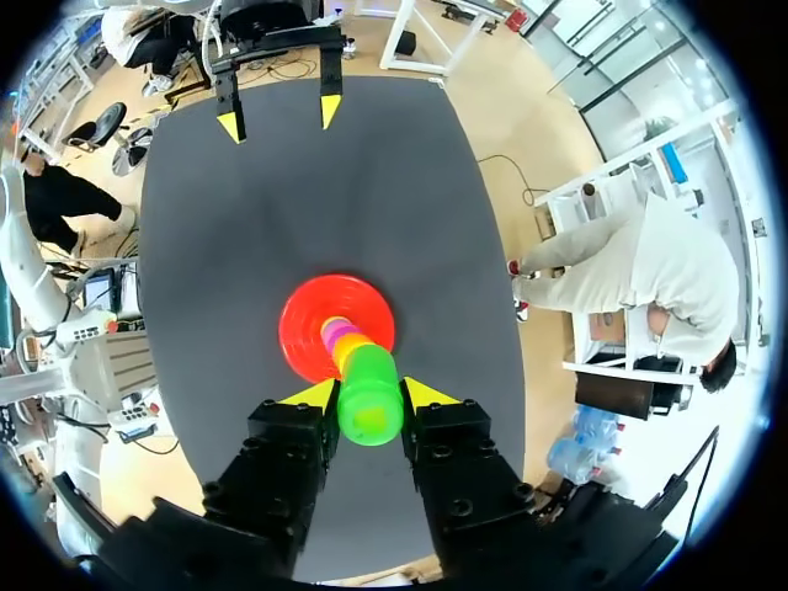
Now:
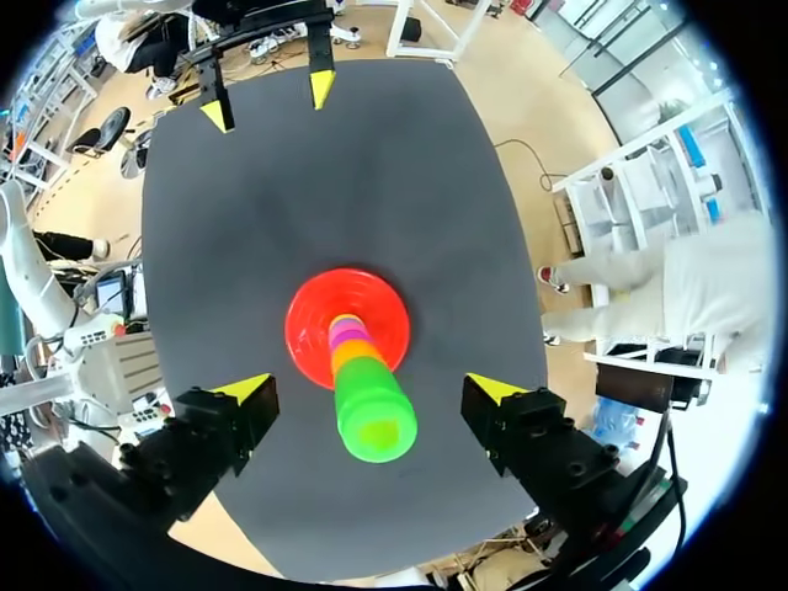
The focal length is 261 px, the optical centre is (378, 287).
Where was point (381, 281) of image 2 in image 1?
[370, 287]
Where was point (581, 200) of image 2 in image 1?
[562, 214]
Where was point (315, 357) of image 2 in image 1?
[308, 356]
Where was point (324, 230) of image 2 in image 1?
[318, 239]
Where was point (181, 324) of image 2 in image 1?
[177, 323]
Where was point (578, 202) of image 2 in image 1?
[559, 217]
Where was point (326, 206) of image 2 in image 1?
[321, 216]
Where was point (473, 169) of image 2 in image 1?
[458, 186]
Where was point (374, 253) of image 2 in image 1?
[364, 261]
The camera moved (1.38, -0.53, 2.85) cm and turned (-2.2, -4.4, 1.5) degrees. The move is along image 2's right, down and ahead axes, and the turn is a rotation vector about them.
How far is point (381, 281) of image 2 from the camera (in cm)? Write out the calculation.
Match in image 1: (370, 287)
Lens distortion: small
Corrected for the turn = (370, 287) rotated by (2.2, 4.4, -1.5) degrees = (390, 277)
Shift in x = 390 − 381 = 9 px, too small to triangulate
Depth by eye ≈ 35.3 cm
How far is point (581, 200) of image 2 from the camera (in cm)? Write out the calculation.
Match in image 1: (562, 214)
Lens distortion: too large to triangulate
Depth by eye ≈ 114.1 cm
